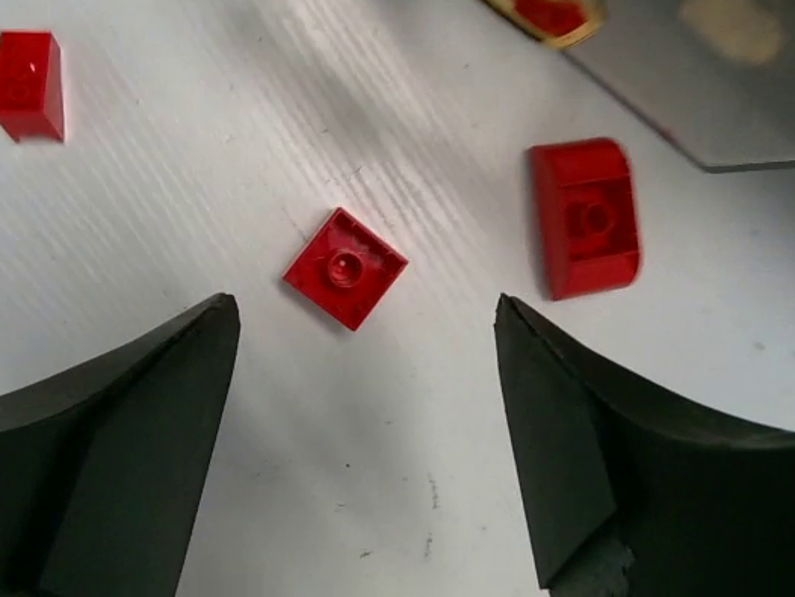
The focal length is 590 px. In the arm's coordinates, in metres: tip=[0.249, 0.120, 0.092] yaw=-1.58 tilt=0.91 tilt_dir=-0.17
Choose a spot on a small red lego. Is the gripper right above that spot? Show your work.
Small red lego: pixel (24, 105)
Going straight down, the gripper lands at: (335, 289)
Error right in the image ≈ -0.102 m
Error up in the image ≈ 0.060 m
Image right, in the arm's axes = (cos(yaw), sin(yaw)) = (cos(-1.58), sin(-1.58)) = (-0.009, -1.000)
Image up, in the arm's axes = (-sin(yaw), cos(yaw)) = (1.000, -0.009)
Move = error right · image right + error up · image up = -0.102 · (-0.009, -1.000) + 0.060 · (1.000, -0.009) = (0.061, 0.101) m
New position = tip + move = (0.249, 0.120) + (0.061, 0.101) = (0.310, 0.221) m
Distance to move = √(0.061² + 0.101²) = 0.118 m
Lined up (within 0.02 m)? 0.118 ≥ 0.02, so no
